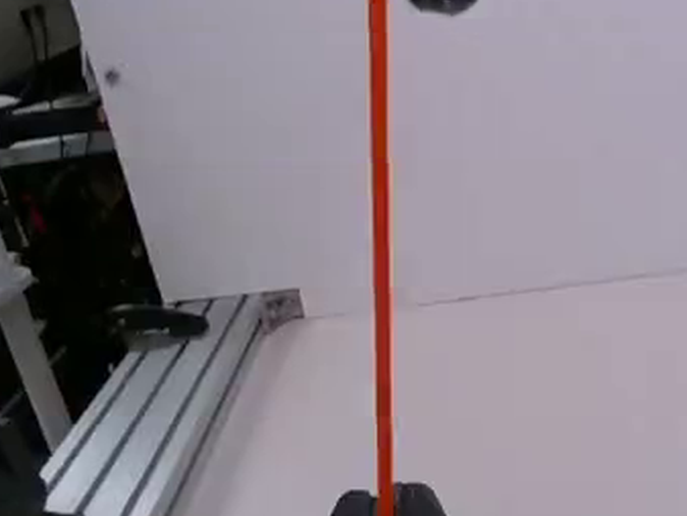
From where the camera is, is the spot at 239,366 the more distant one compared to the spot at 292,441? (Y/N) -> Y.
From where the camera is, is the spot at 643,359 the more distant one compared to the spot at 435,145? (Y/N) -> N.
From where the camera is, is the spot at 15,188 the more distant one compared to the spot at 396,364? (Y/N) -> Y.
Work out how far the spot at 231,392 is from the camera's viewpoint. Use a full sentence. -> Relative to the camera, the spot at 231,392 sits at a depth of 758 mm.
